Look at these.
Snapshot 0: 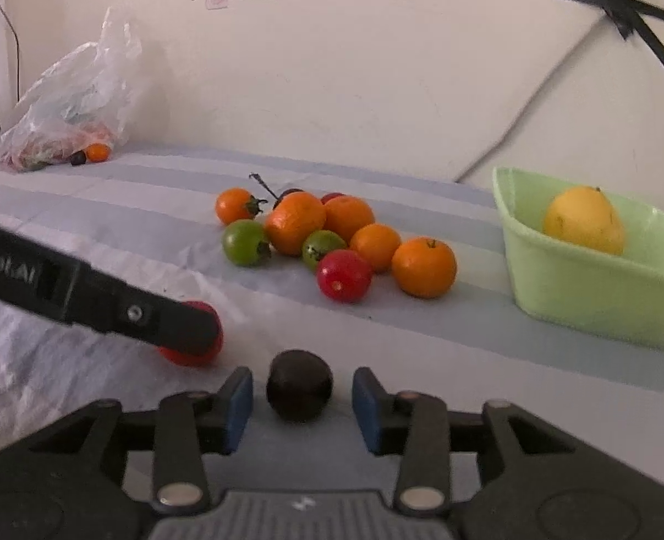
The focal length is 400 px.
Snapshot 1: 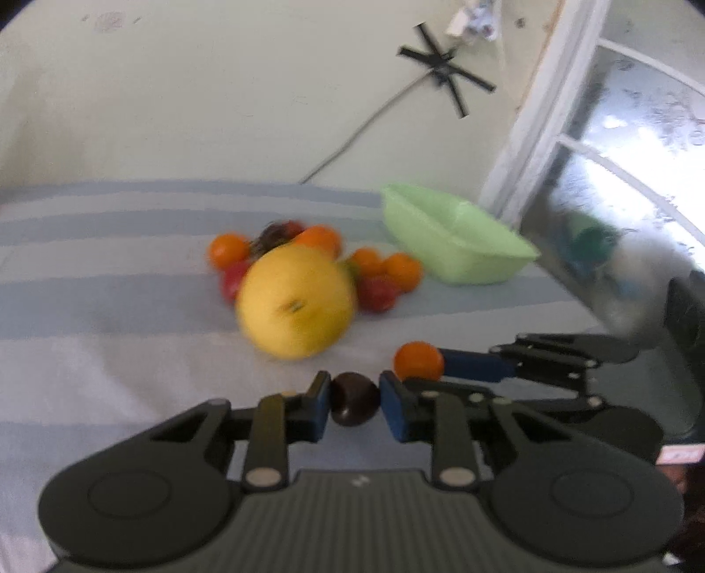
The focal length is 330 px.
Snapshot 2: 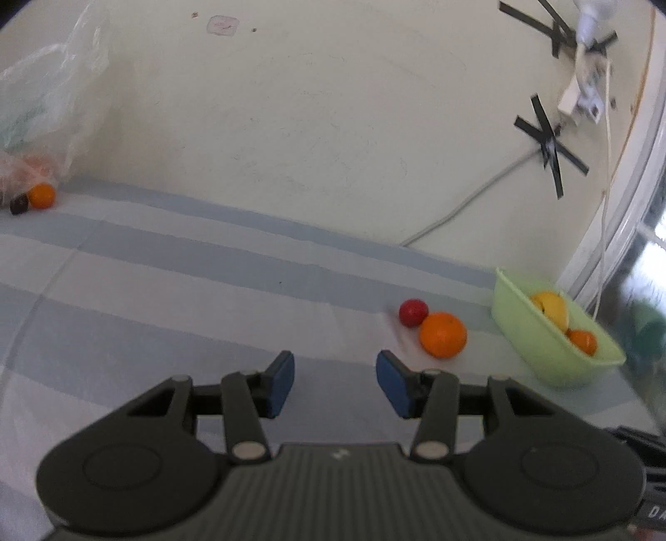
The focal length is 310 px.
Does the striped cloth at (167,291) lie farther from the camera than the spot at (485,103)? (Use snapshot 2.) no
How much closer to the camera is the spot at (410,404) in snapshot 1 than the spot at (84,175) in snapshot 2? 17.5 centimeters
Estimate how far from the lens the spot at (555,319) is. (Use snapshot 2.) 27.7 centimeters
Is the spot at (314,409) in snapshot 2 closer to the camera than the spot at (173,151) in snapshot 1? yes
